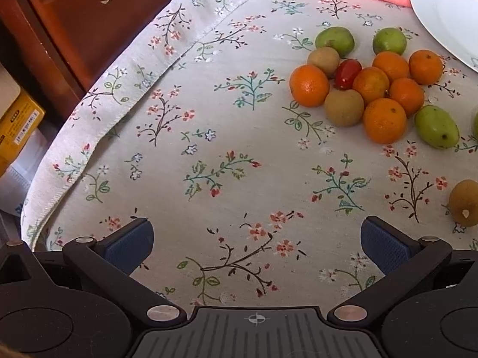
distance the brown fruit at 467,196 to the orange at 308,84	13.9 centimeters
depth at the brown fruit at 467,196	17.2 centimeters
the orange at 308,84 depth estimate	23.4 centimeters
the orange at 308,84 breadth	3.0 centimeters
